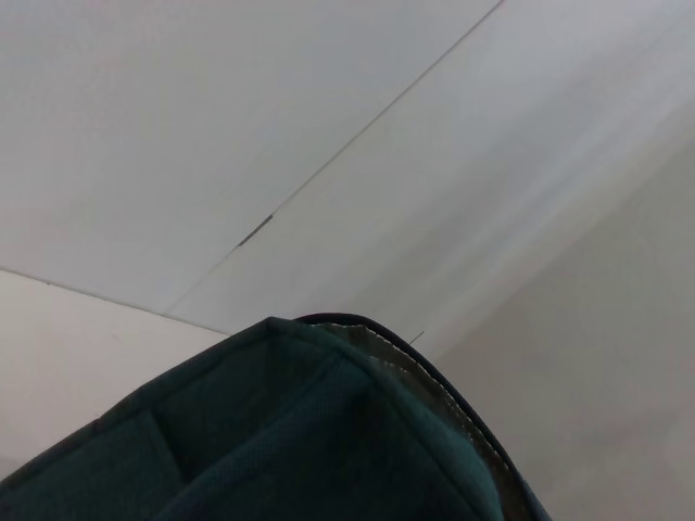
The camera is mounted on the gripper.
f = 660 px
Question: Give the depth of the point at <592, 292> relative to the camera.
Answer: It's 1588 mm away.

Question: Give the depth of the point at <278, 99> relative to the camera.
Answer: It's 504 mm away.

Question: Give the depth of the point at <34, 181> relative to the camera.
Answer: It's 421 mm away.

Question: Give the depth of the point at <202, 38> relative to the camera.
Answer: It's 416 mm away.

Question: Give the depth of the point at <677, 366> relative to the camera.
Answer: It's 1534 mm away.

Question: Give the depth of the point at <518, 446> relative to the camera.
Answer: It's 1577 mm away.

